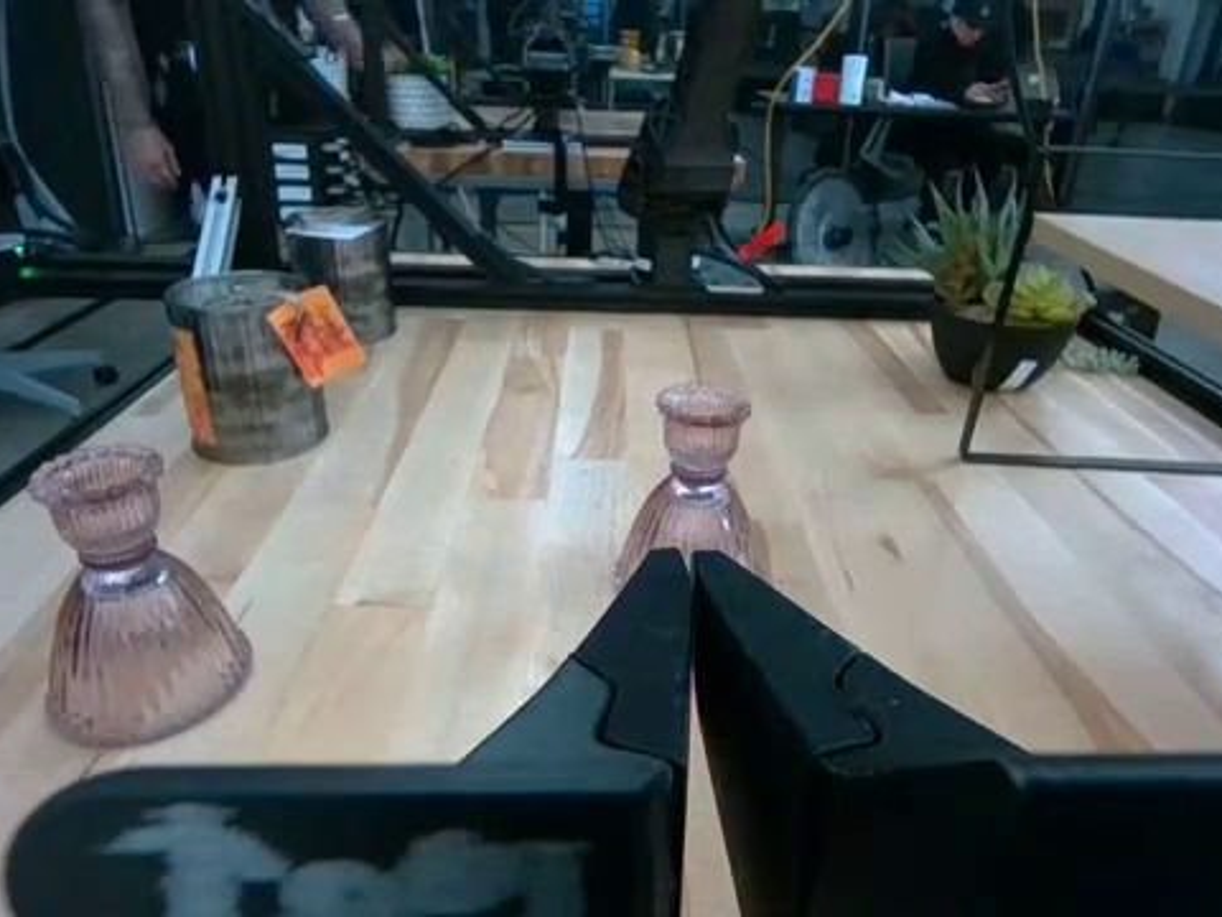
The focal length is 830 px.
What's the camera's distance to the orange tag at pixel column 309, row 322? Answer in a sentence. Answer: That's 450 mm.
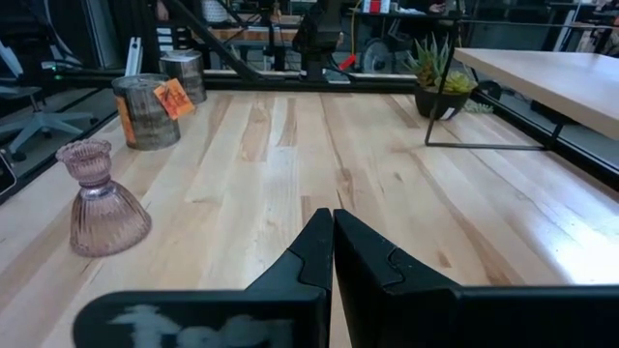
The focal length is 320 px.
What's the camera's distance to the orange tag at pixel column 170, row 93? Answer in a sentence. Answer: That's 431 mm.
